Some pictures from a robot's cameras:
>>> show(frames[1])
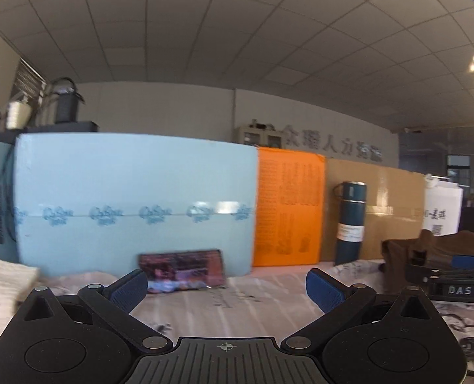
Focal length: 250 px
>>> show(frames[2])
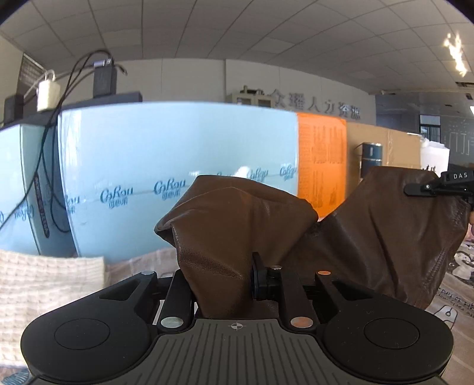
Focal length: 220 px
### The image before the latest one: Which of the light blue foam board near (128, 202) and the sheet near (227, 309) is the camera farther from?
light blue foam board

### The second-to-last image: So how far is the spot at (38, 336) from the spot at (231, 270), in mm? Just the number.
457

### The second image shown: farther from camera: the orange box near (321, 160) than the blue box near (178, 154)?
Yes

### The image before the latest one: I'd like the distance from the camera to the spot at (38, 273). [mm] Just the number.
273

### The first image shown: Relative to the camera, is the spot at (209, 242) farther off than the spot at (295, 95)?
No

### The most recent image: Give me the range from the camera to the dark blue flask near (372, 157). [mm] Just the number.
516

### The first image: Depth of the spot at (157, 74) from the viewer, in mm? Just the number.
3467

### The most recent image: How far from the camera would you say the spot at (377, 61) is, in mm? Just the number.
2802

